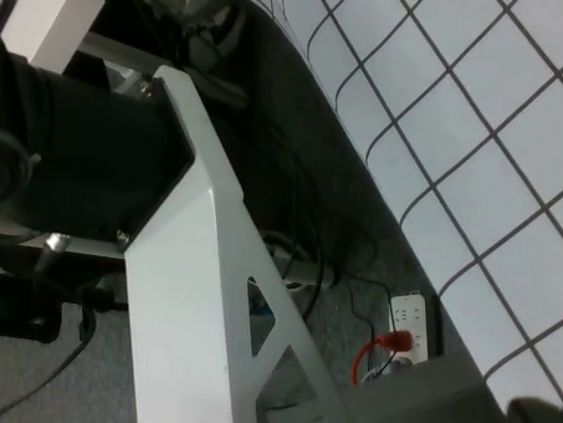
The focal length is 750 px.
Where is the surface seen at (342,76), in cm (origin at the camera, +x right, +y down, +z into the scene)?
(3.7, -8.2, 46.1)

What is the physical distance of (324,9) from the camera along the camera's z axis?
48.1cm

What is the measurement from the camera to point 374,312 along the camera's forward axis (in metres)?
1.334

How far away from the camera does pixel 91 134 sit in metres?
0.429

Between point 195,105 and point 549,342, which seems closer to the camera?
point 549,342

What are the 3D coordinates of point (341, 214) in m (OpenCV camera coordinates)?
(0.113, 0.006, 1.427)

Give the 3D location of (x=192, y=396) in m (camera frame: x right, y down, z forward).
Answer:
(-0.061, 0.126, 0.507)

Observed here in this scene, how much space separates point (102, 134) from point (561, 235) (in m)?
0.252

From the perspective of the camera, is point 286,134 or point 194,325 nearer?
point 194,325

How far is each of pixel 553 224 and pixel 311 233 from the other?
1.132 metres

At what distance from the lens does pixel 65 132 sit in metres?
0.415

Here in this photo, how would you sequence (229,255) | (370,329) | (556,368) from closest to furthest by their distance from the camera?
(556,368) < (229,255) < (370,329)

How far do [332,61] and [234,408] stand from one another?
230mm

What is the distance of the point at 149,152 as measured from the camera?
458mm

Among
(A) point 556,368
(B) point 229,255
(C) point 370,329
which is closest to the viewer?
(A) point 556,368

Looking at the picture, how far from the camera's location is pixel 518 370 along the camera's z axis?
35.2cm

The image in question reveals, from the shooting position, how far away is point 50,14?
0.713 m

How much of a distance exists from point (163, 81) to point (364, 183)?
933 millimetres

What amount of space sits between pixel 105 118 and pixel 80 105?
0.017 m

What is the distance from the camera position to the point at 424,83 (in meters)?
0.416

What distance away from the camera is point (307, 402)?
1.832 feet

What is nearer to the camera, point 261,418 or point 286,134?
point 261,418

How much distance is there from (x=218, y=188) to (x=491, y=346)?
0.181 metres
